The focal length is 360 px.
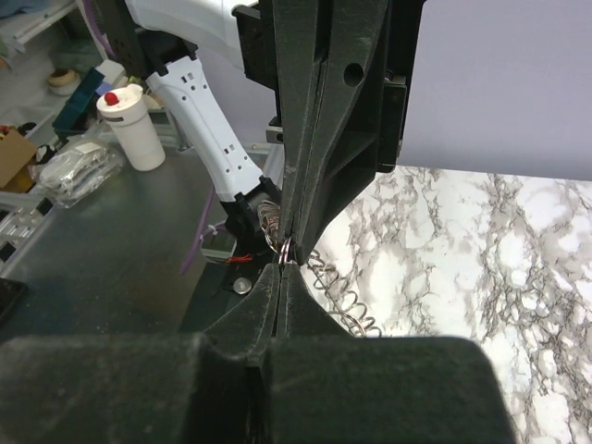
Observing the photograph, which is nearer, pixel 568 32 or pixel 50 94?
pixel 568 32

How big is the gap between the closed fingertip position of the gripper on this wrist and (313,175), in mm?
42

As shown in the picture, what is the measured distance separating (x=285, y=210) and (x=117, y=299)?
0.555 meters

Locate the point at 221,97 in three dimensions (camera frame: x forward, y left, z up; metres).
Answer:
(0.776, 0.165, 0.271)

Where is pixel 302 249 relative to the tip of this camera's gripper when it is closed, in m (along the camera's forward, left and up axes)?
(0.003, -0.008, 0.009)

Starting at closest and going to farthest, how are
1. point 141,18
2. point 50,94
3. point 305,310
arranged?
point 305,310 → point 141,18 → point 50,94

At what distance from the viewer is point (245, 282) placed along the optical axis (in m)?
0.602

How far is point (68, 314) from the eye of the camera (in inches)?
23.26

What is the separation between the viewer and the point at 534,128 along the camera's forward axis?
68.8cm

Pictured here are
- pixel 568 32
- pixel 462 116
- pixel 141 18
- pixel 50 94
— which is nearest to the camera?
pixel 141 18

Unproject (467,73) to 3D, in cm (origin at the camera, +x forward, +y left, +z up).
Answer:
(63.5, -29.8, 26.5)

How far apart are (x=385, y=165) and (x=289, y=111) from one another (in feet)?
0.240

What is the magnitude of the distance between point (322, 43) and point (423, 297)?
497 mm

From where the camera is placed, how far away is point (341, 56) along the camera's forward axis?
14.5 cm

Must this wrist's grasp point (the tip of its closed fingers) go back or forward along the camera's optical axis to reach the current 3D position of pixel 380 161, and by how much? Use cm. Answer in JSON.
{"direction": "forward", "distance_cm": 5.1}

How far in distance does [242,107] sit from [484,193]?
526 mm

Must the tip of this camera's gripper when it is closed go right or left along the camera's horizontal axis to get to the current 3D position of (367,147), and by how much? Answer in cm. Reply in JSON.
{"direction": "right", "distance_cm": 4.2}

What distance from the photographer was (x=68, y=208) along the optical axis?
75.2cm

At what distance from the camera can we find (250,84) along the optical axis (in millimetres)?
739

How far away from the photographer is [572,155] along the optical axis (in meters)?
0.717

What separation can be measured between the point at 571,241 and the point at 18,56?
2972mm

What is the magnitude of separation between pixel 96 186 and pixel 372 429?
87.1 cm

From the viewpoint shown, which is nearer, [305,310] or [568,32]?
[305,310]

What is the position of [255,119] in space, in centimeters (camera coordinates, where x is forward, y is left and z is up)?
(80.5, 9.5, 23.1)

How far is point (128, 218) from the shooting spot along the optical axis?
2.365 feet

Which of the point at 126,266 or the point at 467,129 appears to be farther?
the point at 467,129

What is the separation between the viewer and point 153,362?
3.2 cm
